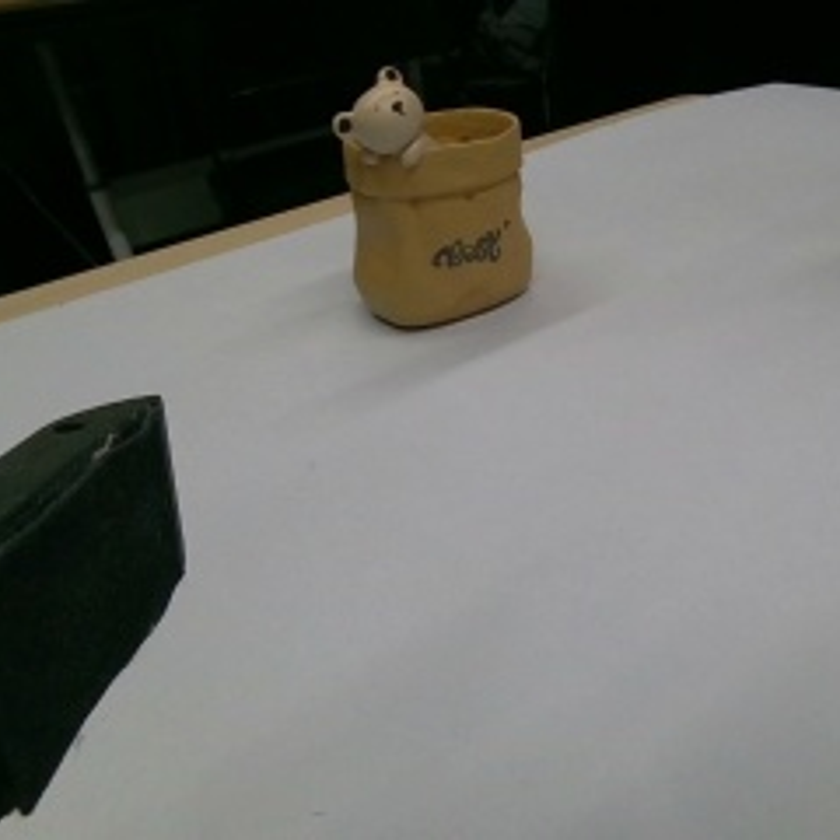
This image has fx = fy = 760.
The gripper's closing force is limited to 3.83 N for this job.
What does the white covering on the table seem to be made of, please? Probably paper
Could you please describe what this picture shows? A tan sack-shaped pot with a small cream bear on its rim stands on a white surface, with a dark gripper finger at the left and a dark background behind.
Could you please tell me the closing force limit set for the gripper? 3.83 N
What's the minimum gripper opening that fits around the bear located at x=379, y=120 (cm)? 2.9
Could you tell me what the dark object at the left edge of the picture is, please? Probably a gripper finger
